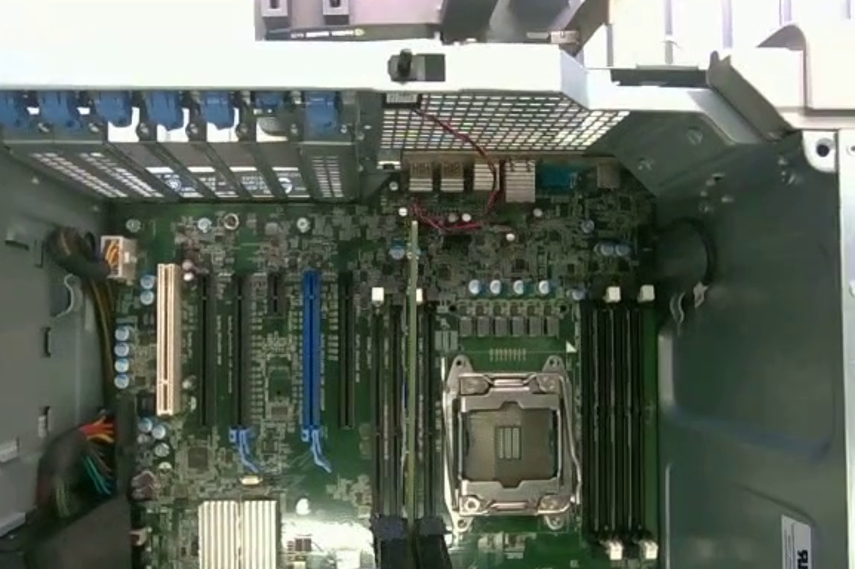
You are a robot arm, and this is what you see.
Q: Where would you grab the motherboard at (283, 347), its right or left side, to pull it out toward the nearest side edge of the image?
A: Left
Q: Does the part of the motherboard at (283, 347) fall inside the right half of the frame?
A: No
